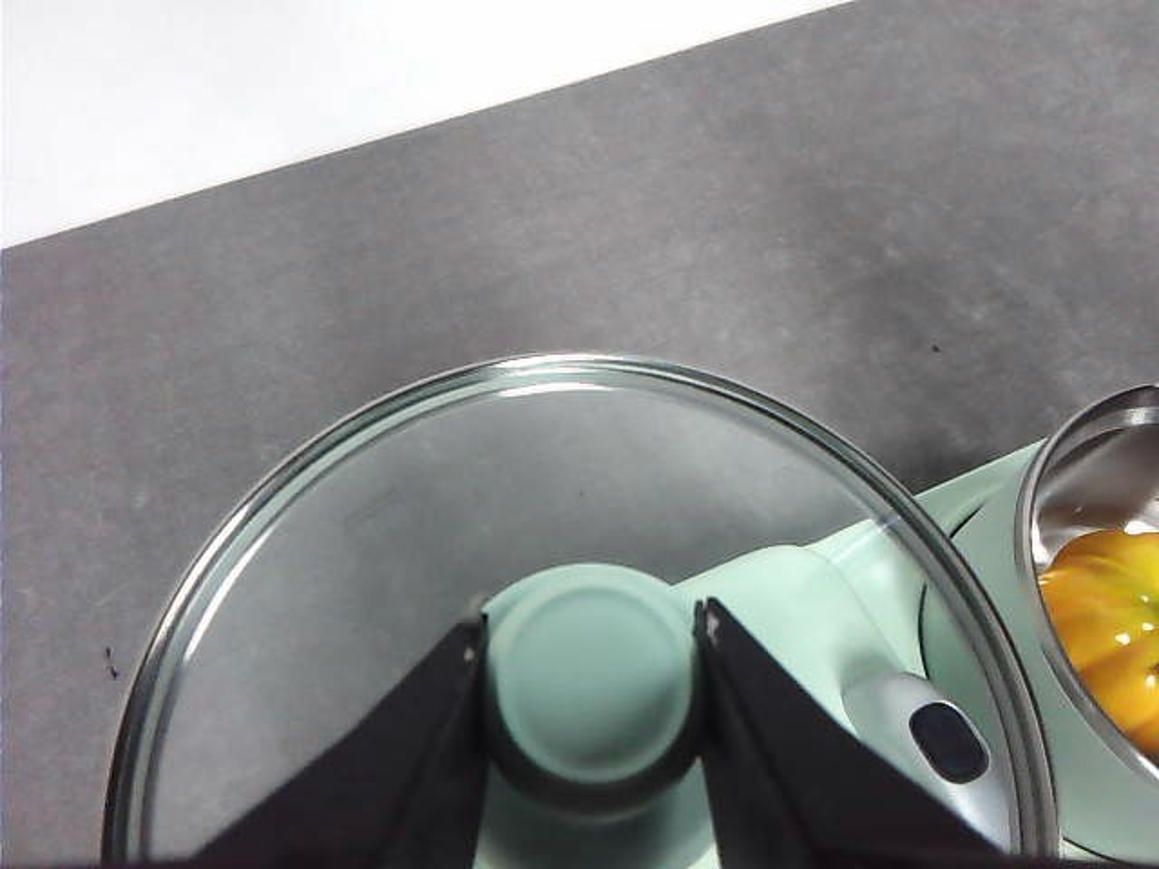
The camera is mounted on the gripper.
Q1. Suppose you list the objects from nearest to farthest relative to the camera. Is the mint-green knob listed earlier than the lid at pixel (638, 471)?
A1. Yes.

Q2. If the camera faces along -z, as in OpenGL, which would have the larger z coordinate, the lid or the mint-green knob?
A2. The mint-green knob.

